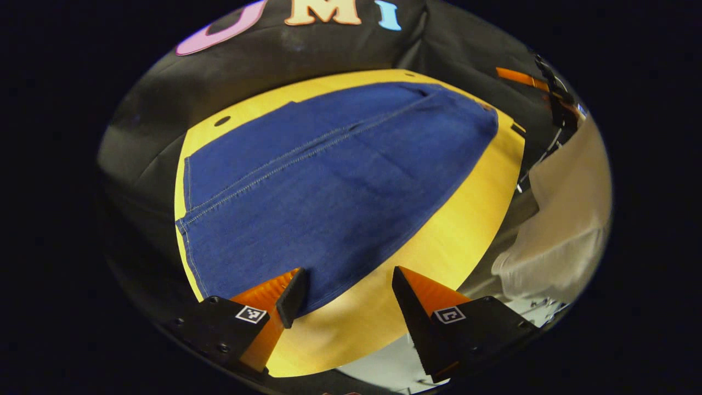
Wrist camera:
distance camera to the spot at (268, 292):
96 millimetres.
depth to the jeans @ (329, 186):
204 millimetres.
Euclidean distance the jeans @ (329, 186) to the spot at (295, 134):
147 millimetres.
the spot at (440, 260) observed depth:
156 millimetres.
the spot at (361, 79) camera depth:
493 millimetres.
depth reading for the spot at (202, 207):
187 millimetres.
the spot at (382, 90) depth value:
377 millimetres.
